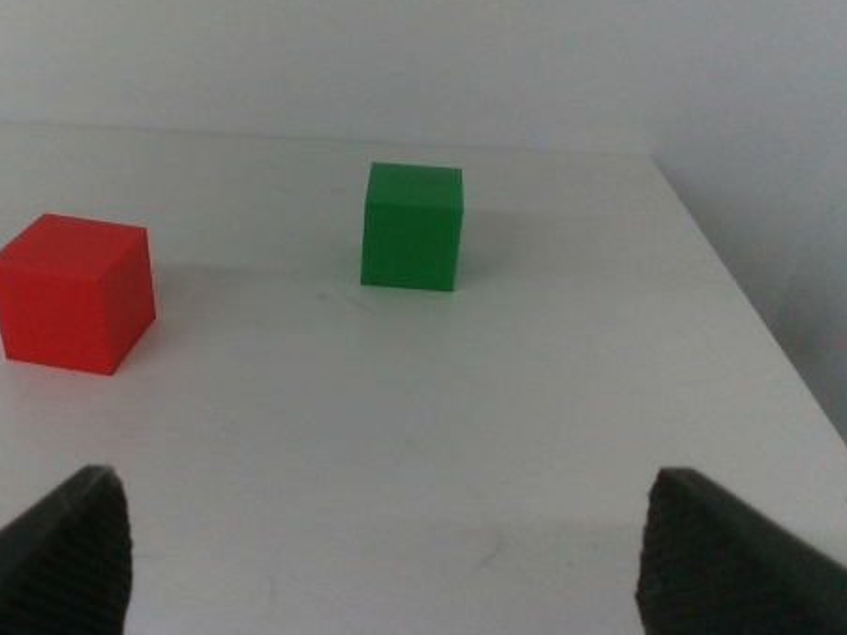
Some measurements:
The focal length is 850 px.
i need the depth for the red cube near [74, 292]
14.4 inches.
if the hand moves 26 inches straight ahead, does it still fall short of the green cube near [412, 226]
No.
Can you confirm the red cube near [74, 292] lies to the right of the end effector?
No.
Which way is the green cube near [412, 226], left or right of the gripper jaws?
Right.
